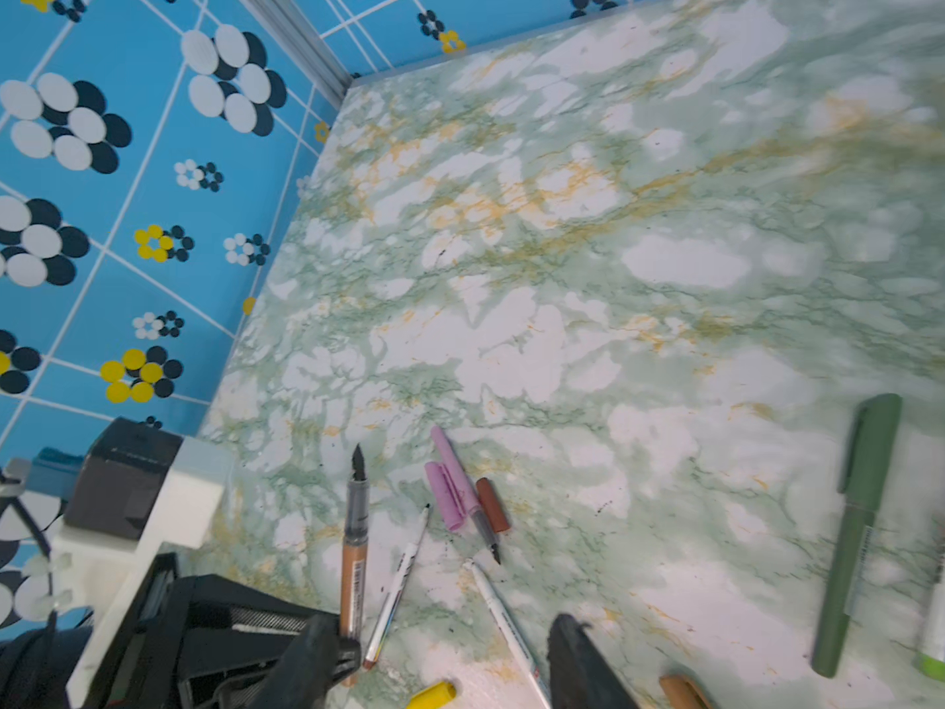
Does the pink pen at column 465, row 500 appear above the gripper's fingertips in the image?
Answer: Yes.
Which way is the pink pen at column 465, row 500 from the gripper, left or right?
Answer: I'm going with right.
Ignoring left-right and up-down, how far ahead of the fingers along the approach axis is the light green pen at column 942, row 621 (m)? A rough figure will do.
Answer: Still 0.07 m.
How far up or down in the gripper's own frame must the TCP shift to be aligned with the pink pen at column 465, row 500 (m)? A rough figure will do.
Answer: Shift 0.15 m down.
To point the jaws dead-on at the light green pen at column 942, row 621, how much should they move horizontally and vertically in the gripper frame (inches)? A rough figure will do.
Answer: Shift 9 in right and 4 in down.
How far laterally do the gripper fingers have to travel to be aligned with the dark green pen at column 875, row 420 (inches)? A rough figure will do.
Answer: Approximately 9 in right.
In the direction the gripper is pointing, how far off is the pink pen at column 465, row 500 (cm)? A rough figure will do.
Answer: About 21 cm.
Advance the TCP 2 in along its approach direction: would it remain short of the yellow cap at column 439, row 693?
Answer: Yes
